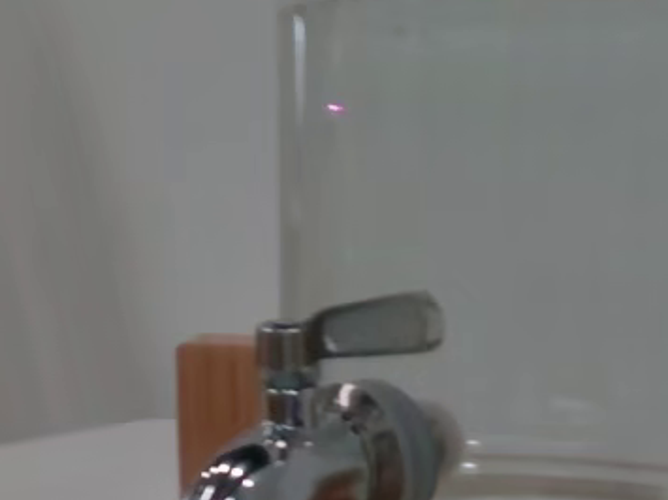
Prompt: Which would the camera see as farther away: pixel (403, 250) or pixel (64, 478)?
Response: pixel (64, 478)

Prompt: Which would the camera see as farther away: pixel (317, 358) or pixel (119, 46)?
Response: pixel (119, 46)

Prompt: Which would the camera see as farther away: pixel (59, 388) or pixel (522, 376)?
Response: pixel (59, 388)

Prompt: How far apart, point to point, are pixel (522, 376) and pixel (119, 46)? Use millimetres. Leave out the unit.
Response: 649

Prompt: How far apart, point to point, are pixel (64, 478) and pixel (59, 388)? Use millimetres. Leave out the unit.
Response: 339

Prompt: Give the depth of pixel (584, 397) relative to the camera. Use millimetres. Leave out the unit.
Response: 240

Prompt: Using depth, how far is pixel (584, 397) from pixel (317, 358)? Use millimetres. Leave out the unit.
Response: 58

